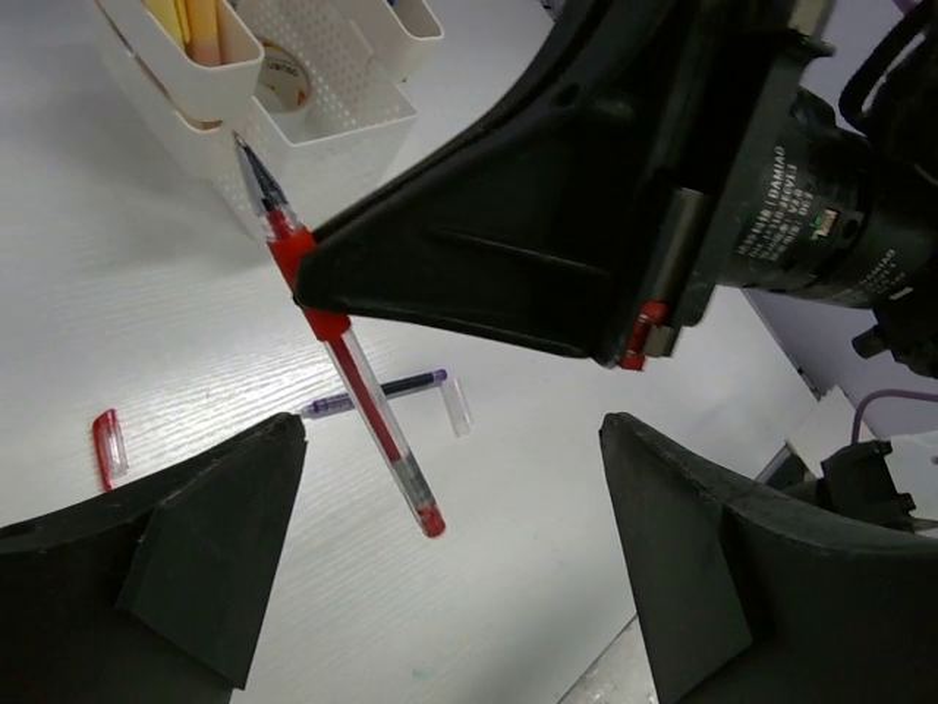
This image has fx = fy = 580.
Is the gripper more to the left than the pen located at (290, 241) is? no
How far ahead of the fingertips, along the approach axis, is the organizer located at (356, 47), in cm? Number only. 36.8
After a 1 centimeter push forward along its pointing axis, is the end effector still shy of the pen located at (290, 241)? yes
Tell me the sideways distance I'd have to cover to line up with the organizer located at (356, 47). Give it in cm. 8.0 left
